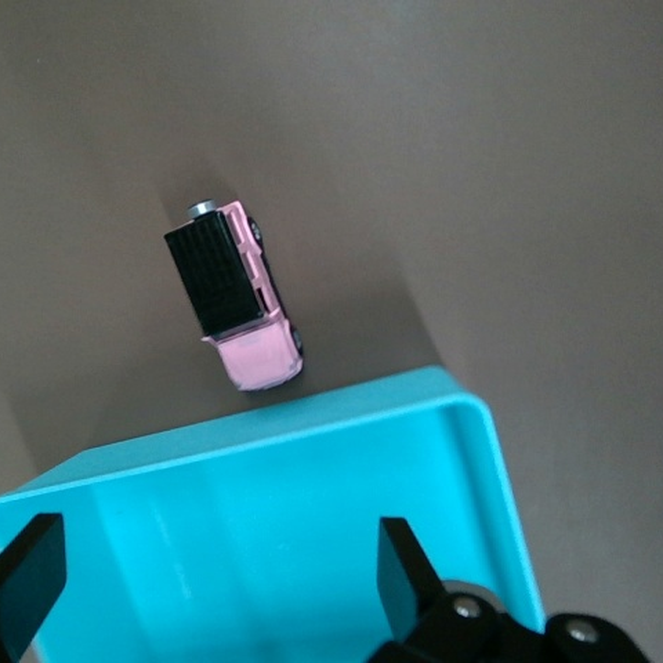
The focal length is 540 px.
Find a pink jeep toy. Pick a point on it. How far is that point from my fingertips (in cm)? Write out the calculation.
Where the fingertips would meet: pixel (226, 528), depth ≈ 16.4 cm
Pink jeep toy: pixel (217, 249), depth ≈ 33.5 cm
Ahead = object depth - fingertip depth = 33.5 - 16.4 = 17.1 cm
Right of the fingertips ≈ -1.7 cm
Down from the fingertips ≈ -11.2 cm
Total distance = √(ahead² + right² + down²) = √(17.1² + (-1.7)² + (-11.2)²) = 20.5 cm
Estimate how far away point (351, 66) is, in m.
0.338
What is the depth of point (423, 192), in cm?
34.5
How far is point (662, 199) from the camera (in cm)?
31.8
